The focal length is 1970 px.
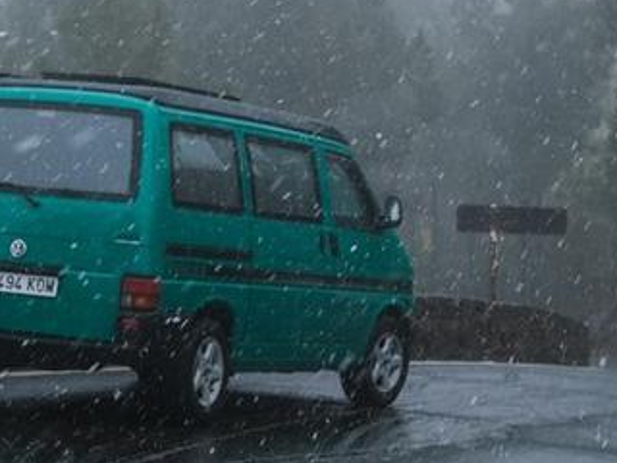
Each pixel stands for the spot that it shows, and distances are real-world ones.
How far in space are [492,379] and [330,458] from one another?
7.56m

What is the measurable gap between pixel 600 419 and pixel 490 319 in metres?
17.6

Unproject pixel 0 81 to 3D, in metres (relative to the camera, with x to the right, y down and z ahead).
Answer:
(-1.78, -0.86, 11.33)

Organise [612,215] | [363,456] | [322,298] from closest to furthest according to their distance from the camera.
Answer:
1. [363,456]
2. [322,298]
3. [612,215]

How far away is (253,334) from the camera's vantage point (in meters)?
11.9

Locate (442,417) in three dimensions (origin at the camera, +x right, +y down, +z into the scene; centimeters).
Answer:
(85, 118, 1265)

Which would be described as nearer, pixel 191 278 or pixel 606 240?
pixel 191 278

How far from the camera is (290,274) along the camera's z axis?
40.1ft

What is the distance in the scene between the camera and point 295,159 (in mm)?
12609

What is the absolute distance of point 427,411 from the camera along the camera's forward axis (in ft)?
42.9

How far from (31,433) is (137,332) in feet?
2.57

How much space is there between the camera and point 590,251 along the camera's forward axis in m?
80.1

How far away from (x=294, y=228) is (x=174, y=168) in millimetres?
1546

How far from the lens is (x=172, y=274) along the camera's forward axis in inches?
425

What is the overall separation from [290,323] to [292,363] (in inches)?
11.2

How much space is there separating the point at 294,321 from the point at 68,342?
6.78 feet

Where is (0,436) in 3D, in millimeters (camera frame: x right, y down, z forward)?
(-1582, 1057, 10125)

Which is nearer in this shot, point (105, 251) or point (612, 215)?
point (105, 251)

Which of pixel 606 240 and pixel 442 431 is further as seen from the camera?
pixel 606 240

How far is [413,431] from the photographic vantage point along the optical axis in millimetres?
11654

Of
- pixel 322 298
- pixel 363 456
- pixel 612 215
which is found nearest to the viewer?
pixel 363 456

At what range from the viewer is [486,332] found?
30479 mm
